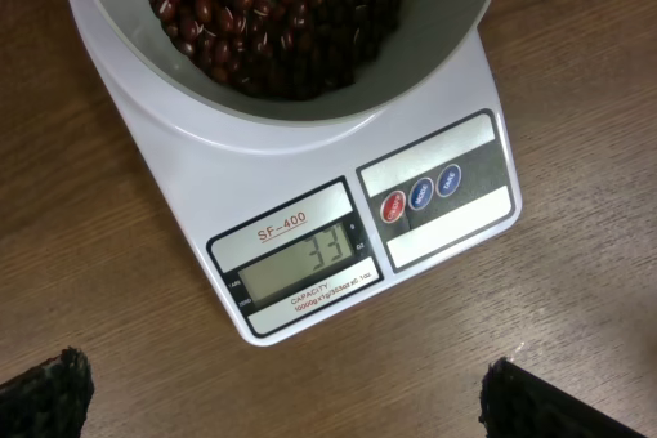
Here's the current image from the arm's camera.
Question: How far does the hand need to go straight ahead to be even with the scale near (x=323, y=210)? (in meters)
Answer: 0.103 metres

Question: pointing line of jaws within 0.03 metres of the scale
Write 1 for yes and 0 for no.
Answer: 1

